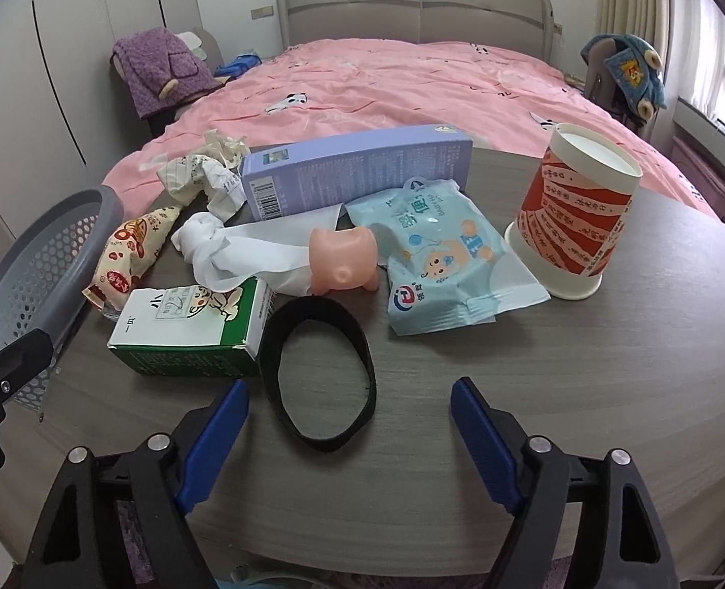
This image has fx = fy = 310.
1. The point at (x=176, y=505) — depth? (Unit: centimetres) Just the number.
5
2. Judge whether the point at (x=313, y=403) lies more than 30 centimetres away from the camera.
no
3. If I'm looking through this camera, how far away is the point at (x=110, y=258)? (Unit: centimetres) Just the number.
13
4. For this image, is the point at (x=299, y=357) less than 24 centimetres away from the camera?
yes
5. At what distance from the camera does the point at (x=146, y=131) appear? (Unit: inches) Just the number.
49
